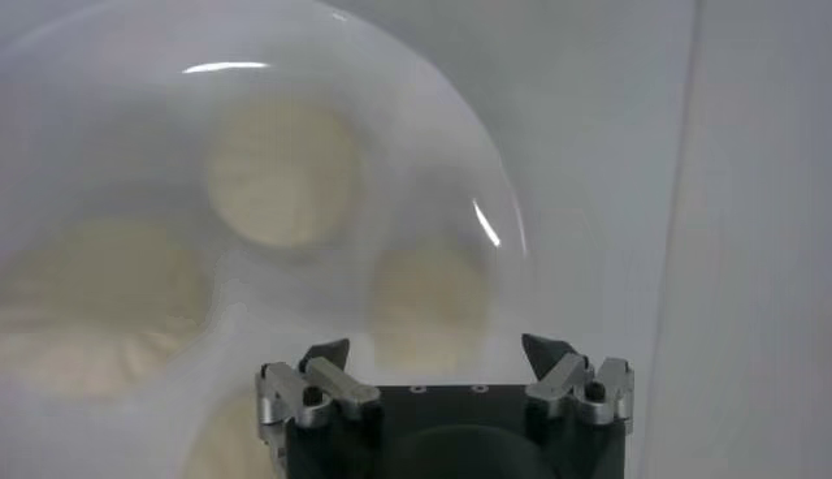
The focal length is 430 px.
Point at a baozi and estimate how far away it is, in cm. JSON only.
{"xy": [280, 169], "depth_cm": 23.8}
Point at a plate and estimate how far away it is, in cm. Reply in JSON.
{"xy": [499, 221], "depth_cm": 28.2}
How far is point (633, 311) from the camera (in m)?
0.369
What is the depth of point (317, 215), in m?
0.248
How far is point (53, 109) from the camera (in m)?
0.189
